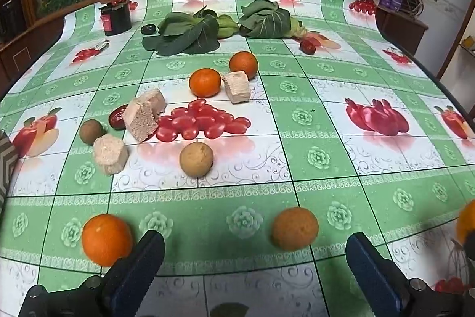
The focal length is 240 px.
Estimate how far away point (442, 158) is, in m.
0.212
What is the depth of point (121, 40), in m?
0.311
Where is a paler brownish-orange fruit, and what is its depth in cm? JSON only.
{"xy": [295, 227], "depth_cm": 12.7}
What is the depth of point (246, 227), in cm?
14.8
